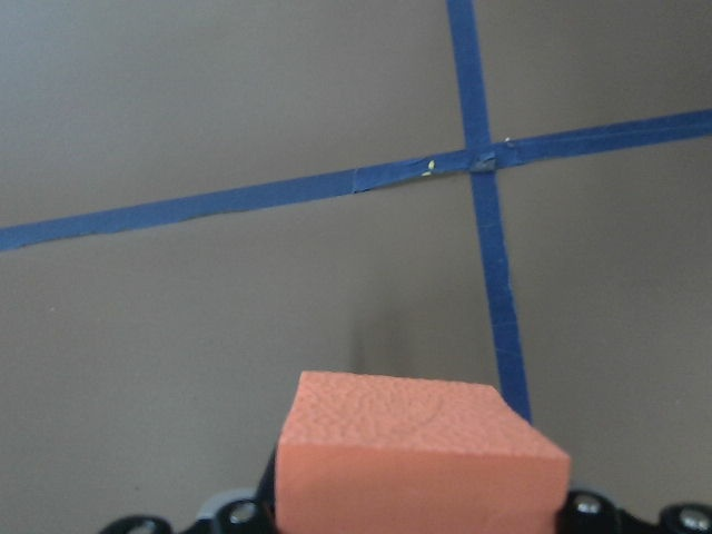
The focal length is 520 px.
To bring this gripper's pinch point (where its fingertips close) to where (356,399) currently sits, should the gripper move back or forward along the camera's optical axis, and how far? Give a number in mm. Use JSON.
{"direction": "back", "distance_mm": 28}

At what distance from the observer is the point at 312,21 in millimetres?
206

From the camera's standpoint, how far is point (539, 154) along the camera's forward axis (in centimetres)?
19.6

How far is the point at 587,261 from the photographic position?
0.637 ft

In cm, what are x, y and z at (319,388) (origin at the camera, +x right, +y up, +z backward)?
(-1.0, -3.2, -14.0)

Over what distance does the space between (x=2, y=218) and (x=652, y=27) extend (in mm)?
271

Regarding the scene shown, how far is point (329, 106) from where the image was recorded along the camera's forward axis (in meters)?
0.204

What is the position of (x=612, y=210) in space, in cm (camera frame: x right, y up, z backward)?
(9.6, 2.2, -19.4)

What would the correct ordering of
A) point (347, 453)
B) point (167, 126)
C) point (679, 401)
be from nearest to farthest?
point (347, 453)
point (679, 401)
point (167, 126)

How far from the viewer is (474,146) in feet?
0.650

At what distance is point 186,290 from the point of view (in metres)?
0.210

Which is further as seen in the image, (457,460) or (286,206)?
(286,206)

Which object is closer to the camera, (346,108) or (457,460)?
(457,460)

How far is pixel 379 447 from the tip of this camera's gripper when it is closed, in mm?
62

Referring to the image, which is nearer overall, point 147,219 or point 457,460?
point 457,460

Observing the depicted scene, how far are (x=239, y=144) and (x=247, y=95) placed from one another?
0.065ft

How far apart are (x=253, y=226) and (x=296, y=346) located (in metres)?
0.051

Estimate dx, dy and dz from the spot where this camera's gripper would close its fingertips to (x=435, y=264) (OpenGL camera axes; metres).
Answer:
(0.018, 0.060, -0.039)

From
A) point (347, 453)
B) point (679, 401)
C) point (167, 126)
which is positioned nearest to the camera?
point (347, 453)

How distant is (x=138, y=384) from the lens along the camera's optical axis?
0.695 ft

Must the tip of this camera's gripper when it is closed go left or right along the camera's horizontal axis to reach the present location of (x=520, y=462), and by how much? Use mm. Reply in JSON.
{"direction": "right", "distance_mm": 20}

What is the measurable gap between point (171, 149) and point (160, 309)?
66 mm

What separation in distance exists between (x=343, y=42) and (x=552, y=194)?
0.330ft

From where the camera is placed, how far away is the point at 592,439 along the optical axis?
0.194 metres

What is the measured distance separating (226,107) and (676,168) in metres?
0.175

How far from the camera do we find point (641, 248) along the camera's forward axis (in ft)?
0.631

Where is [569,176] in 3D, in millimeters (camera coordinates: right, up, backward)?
(80, 35, -195)
